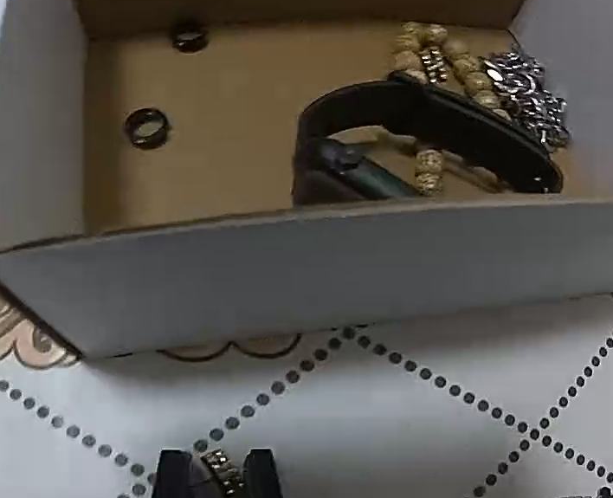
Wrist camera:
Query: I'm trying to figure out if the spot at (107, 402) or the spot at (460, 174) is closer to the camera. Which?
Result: The spot at (107, 402).
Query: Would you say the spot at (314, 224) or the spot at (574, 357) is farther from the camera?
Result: The spot at (574, 357).
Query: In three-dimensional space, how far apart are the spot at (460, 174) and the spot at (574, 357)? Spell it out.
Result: Seven centimetres.
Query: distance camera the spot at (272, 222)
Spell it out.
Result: Seven centimetres.
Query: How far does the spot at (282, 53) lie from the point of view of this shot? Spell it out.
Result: Eighteen centimetres.
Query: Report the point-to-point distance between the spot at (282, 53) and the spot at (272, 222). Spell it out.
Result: Twelve centimetres.
